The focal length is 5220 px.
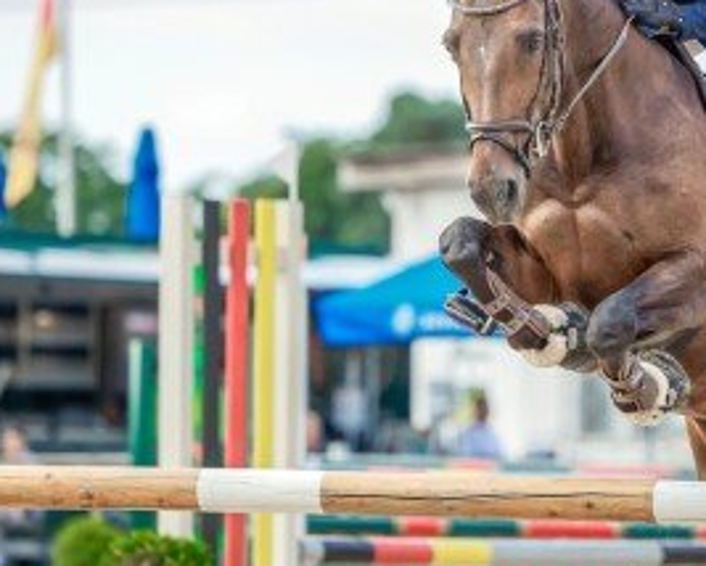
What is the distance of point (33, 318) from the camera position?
136 feet

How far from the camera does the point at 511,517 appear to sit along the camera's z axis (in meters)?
10.4

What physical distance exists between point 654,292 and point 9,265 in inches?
1051

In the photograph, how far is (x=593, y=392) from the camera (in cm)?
5069

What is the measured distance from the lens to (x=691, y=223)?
1072 cm

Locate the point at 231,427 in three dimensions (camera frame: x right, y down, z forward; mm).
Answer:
(-420, 498, 18089)

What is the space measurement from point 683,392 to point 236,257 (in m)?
7.73

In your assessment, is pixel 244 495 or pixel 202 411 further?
pixel 202 411

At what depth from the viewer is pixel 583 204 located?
10639mm

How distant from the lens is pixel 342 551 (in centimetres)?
1784

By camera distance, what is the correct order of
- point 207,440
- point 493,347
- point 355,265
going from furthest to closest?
point 493,347
point 355,265
point 207,440

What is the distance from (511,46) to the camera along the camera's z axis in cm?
1008

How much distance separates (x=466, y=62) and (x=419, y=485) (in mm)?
856

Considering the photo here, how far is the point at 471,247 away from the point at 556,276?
0.34 m

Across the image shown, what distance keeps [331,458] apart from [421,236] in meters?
20.5

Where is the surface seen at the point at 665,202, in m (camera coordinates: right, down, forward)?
(0.64, -0.16, 10.66)

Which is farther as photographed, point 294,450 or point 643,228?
point 294,450

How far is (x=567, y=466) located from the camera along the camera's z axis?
30868mm

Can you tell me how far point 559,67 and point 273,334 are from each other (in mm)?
8046

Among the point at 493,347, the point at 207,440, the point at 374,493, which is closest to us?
the point at 374,493

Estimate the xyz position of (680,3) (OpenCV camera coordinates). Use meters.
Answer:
(0.71, -0.61, 11.38)

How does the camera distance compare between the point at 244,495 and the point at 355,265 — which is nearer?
the point at 244,495

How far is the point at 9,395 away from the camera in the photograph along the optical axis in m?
42.0
